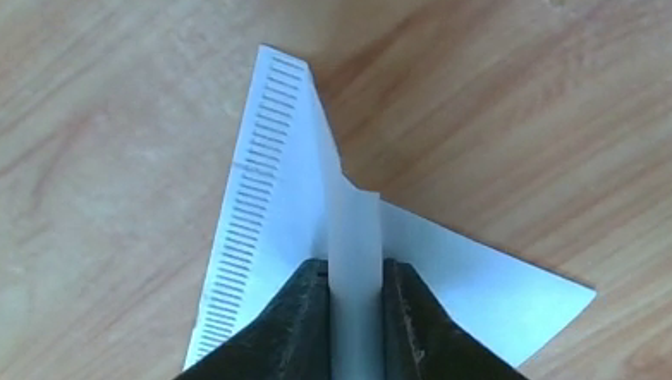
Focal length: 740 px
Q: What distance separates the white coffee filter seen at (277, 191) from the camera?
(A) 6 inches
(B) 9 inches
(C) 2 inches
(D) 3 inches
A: A
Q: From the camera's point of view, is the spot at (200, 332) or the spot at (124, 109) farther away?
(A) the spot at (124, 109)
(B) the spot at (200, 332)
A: B
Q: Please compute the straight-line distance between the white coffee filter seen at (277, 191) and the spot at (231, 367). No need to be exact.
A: 2 inches.
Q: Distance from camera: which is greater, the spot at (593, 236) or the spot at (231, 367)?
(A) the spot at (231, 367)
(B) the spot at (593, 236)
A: B
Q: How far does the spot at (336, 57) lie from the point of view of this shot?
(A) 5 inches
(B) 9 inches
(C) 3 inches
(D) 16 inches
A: A
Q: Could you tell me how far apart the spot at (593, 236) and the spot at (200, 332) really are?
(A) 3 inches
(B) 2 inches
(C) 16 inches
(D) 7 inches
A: A
